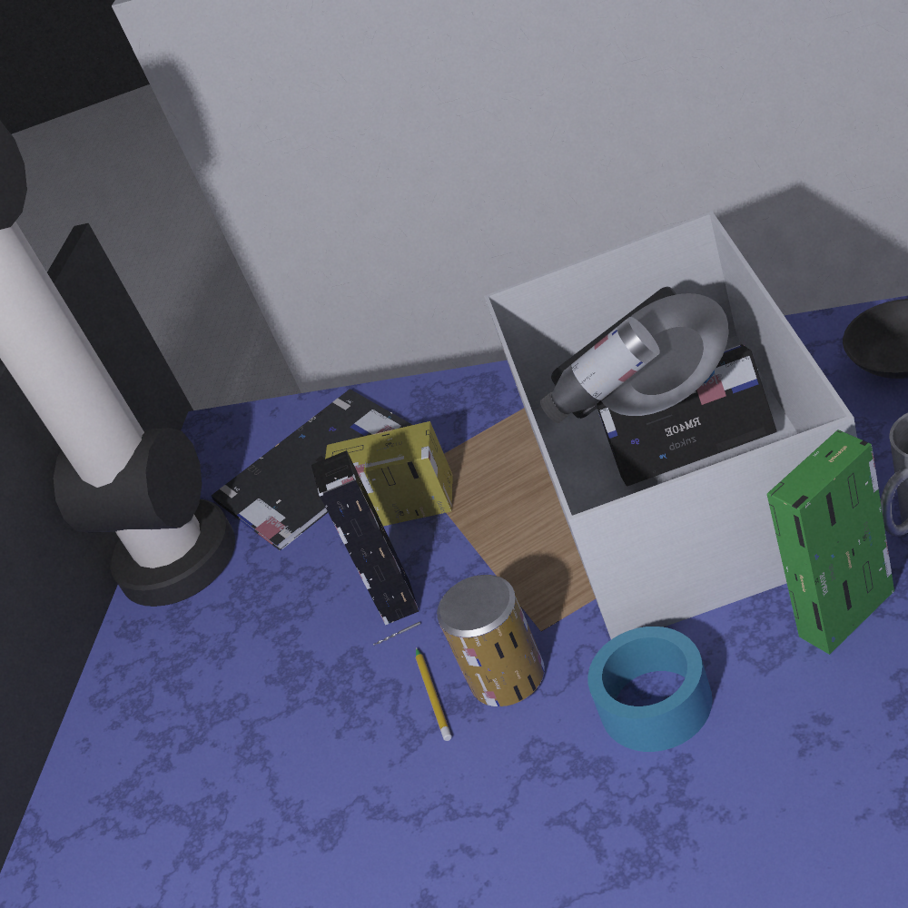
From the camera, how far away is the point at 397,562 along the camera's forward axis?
1407 mm

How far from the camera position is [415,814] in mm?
1248

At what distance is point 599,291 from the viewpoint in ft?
5.019

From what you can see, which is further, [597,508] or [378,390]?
[378,390]

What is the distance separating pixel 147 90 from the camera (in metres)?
4.726

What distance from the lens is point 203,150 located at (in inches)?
77.11

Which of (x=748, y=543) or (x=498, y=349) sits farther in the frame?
(x=498, y=349)

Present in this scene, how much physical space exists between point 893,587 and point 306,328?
1.132 m

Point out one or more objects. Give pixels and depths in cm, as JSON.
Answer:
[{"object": "book", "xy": [287, 473], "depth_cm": 165.6}]

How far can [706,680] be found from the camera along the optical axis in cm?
122.6

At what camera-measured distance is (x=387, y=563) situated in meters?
1.384

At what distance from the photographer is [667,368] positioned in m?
1.402

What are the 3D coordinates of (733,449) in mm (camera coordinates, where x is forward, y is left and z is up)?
(1462, -292, 4)

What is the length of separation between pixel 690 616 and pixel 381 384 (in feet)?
1.912

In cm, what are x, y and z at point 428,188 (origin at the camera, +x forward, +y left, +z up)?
(195.3, 3.6, 37.1)

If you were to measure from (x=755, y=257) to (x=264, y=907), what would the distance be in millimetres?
1157

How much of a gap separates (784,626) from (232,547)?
636mm

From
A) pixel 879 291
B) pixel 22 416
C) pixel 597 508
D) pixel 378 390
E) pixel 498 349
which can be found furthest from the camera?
pixel 498 349
